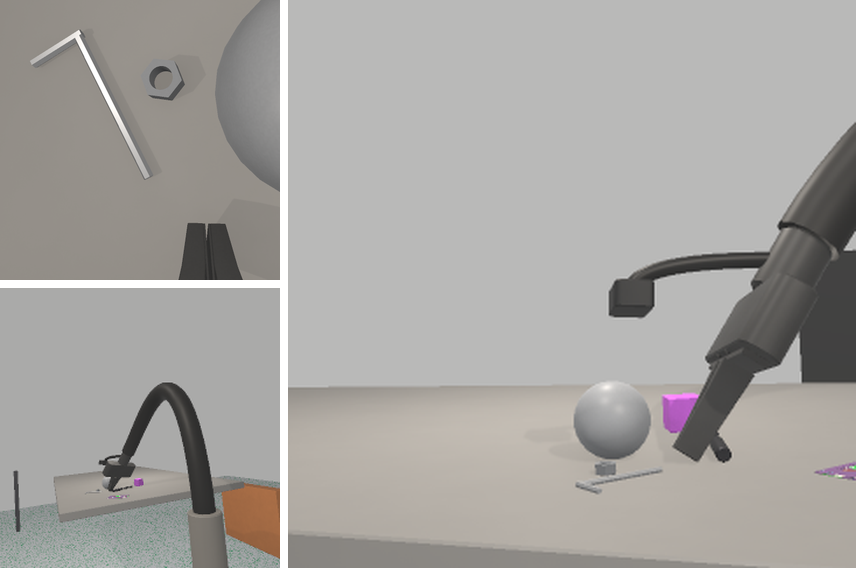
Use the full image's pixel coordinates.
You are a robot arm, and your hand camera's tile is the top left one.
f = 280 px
Input: Q: in the gripper's frame, how should the end effector translate to align with the nut at (153, 73)? No need to be exact.
Output: 2 centimetres to the left, then 5 centimetres up
Input: Compute the up-down displacement of the hex key at (104, 91) from the gripper's pointing axis in the tool frame. No need to be exact.
Output: 5 centimetres up
Input: What side-to-side motion aligns the claw with the hex key at (104, 91)? No need to be exact.
Output: 5 centimetres to the left
Input: Given the gripper's current pointing direction, how far ahead of the fingertips is the nut at (153, 73)? No need to be exact.
Output: roughly 5 centimetres
